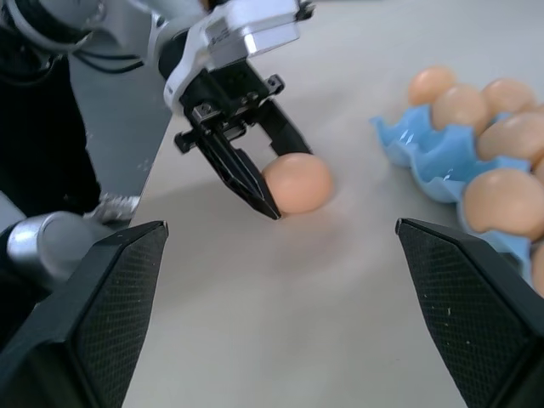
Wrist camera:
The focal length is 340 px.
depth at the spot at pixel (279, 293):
20.0 centimeters
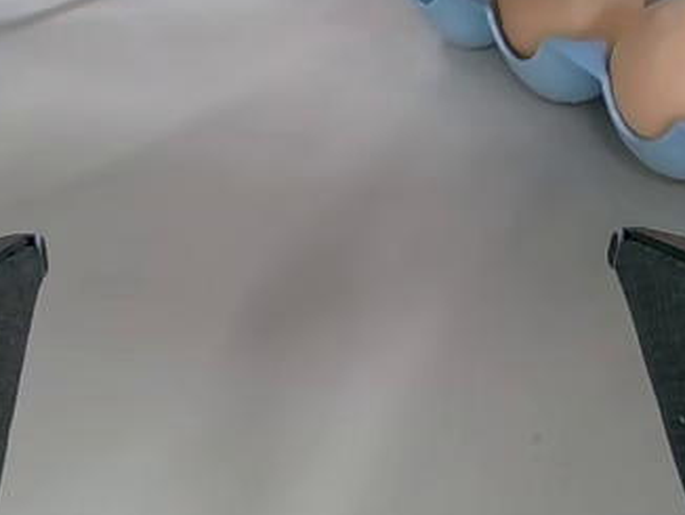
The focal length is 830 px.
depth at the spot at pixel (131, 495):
18.3 centimeters
